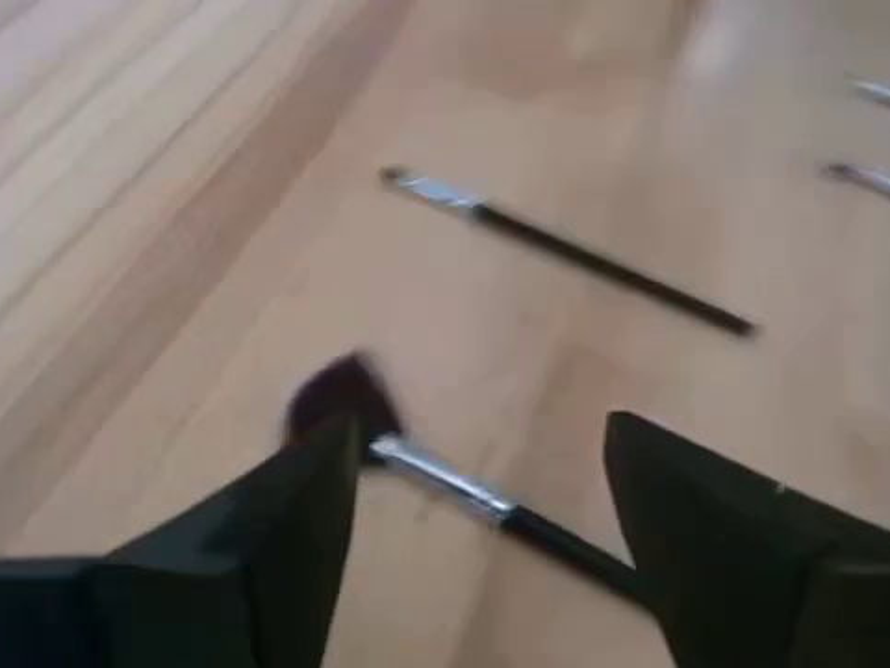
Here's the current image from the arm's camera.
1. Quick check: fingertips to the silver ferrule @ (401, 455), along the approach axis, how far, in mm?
53 mm.
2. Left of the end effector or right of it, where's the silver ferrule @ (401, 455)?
Left.
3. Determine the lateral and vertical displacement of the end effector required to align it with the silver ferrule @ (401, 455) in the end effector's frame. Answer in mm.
19 mm to the left, then 34 mm down.
